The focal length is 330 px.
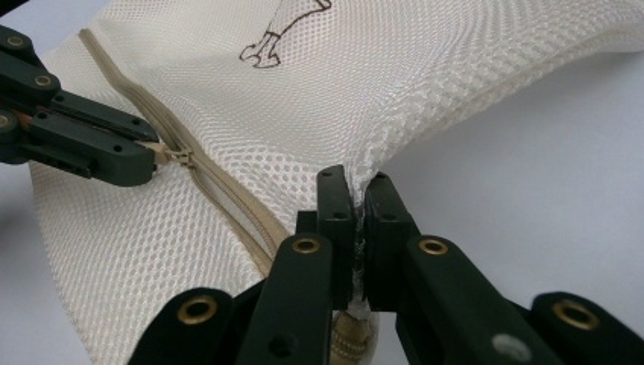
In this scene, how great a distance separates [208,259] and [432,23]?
6.74 inches

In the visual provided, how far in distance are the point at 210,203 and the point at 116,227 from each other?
5.0 centimetres

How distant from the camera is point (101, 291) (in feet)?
0.423

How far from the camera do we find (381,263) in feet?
0.254

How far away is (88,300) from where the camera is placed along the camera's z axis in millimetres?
129

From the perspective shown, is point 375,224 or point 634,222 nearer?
point 375,224

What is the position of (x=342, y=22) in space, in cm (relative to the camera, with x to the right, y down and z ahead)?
(1.4, -10.8, 22.1)

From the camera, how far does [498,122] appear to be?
7.05 inches

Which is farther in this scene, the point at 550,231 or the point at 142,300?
the point at 550,231

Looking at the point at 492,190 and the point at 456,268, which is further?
the point at 492,190

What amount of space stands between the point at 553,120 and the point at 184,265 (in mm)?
191

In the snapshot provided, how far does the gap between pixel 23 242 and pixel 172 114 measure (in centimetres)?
13.8

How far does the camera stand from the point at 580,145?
16.3 centimetres

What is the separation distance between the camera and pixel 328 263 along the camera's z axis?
0.215 ft

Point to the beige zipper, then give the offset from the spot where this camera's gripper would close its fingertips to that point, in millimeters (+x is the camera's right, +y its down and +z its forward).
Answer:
(220, 186), offset (-49, -5, 19)

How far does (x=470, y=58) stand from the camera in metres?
0.112

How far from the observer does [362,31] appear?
21.3cm

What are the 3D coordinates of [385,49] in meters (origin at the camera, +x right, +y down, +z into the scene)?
(0.039, -0.081, 0.201)
